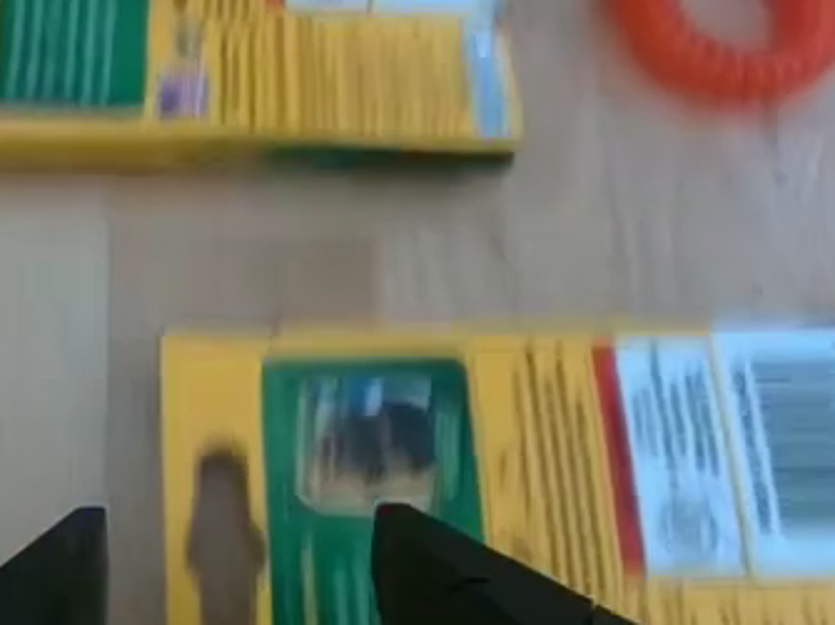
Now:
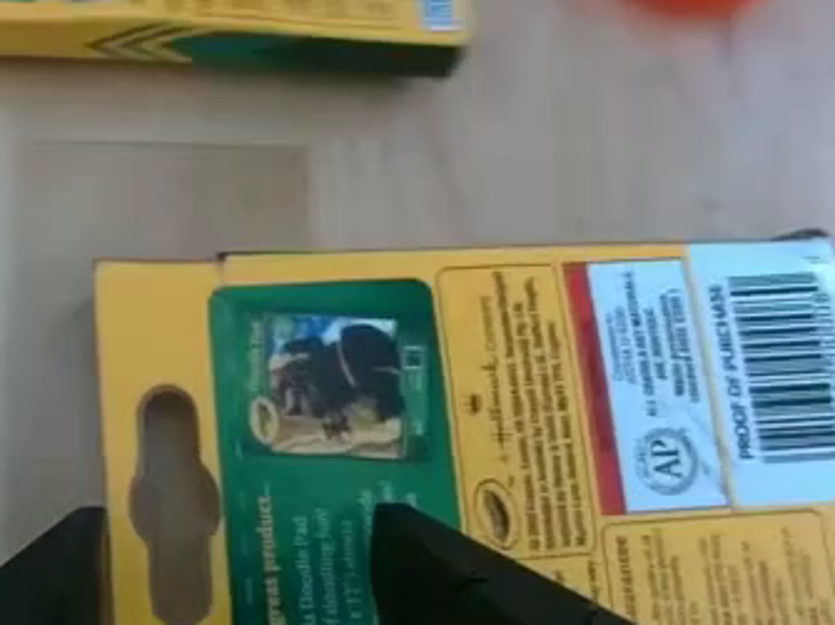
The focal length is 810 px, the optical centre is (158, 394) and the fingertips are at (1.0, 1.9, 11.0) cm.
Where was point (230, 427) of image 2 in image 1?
[278, 481]
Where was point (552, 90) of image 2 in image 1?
[600, 185]
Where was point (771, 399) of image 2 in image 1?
[792, 477]
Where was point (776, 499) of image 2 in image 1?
[795, 572]
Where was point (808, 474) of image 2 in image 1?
[828, 549]
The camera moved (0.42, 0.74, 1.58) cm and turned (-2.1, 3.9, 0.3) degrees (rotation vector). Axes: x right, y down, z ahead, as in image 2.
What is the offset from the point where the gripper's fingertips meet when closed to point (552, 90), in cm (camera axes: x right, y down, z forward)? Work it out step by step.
In image 1: (600, 185)
Lens distortion: small
Corrected for the turn = (600, 185) rotated by (2.1, -3.9, -0.3) degrees = (534, 159)
Shift in y = 159 - 90 = 69 px
Pixels from centre = 159 - 394 = -235 px
Depth = (focal length * move down - pixels from centre * move ahead) / shift = (810 * 0.74 - (-235) * 1.58) / 69 = (599.4 - (-371.3)) / 69 = 970.7 / 69 = 14.1 cm
Right of the camera = (x - centre x) * depth / focal length = (552 - 158) * 14.1 / 810 = 6.9 cm
Down from the camera = (y - centre y) * depth / focal length = (90 - 394) * 14.1 / 810 = -5.3 cm
From the fingertips = (right, down, depth) - fingertips = (6.9, -5.3, 14.1) - (1.0, 1.9, 11.0) = (5.9, -7.2, 3.1) cm
Between the fingers? no
